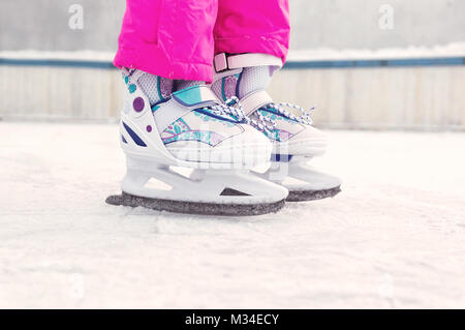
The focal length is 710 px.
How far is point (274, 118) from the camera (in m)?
1.158
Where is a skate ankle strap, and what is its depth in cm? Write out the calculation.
Pixel: (244, 61)
Edges: (213, 62), (280, 59)
Span in the image = √((280 - 213)² + (62 - 59)²) = 67 px
Actual span ≈ 10.9 cm
Distance from the camera = focal length × actual span / span in the image = 710 × 10.9 / 67 = 115.5 cm
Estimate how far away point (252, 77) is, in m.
1.159
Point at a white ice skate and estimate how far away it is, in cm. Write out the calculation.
Pixel: (193, 150)
Edges: (121, 121), (284, 198)
Span in the image = √((284 - 121)² + (198 - 121)²) = 180 px
Actual span ≈ 26.7 cm
Distance from the camera = focal length × actual span / span in the image = 710 × 26.7 / 180 = 105.3 cm
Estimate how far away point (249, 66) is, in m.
1.149
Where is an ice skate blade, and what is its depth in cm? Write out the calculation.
Pixel: (196, 207)
Edges: (105, 201), (279, 209)
Span in the image = √((279 - 105)² + (209 - 201)²) = 174 px
Actual span ≈ 25.9 cm
Distance from the camera = focal length × actual span / span in the image = 710 × 25.9 / 174 = 105.7 cm
